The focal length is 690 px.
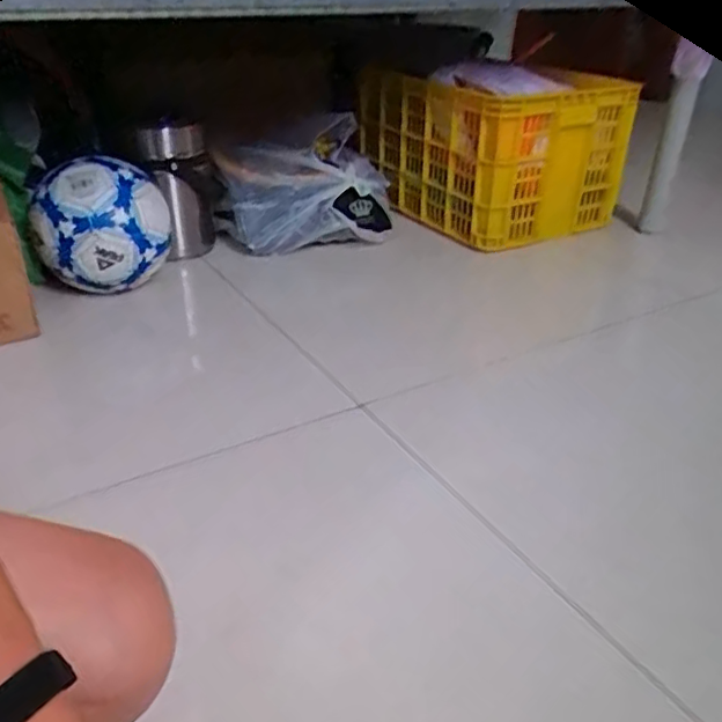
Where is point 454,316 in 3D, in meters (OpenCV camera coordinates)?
(0.167, -0.080, 1.237)

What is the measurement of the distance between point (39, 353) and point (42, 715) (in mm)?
758

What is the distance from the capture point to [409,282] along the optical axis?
4.217 ft

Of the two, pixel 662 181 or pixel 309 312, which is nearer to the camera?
pixel 662 181

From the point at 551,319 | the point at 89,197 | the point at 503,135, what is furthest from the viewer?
the point at 551,319

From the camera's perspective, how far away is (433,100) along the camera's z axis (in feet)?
3.980

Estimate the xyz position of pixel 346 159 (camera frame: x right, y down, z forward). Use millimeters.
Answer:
(-26, -367, 1256)

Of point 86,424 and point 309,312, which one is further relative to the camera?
point 309,312

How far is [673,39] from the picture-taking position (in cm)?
105.0

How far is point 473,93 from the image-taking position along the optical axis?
1.083m

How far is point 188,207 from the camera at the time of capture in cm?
116.0

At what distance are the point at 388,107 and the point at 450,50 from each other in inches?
6.39

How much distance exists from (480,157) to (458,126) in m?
0.086

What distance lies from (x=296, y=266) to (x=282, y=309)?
0.085m

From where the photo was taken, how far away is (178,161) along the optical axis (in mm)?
1083

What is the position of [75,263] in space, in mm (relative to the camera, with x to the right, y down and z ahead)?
(-392, -134, 949)

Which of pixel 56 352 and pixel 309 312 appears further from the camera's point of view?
pixel 309 312

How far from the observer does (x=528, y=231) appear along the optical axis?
1.195 metres

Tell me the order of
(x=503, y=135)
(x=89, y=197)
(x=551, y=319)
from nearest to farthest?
(x=89, y=197), (x=503, y=135), (x=551, y=319)

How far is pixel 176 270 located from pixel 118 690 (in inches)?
36.08

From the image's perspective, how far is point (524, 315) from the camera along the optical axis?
4.042 ft

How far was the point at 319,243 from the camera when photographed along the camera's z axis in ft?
4.235

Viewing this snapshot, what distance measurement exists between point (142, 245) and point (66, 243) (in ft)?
0.328
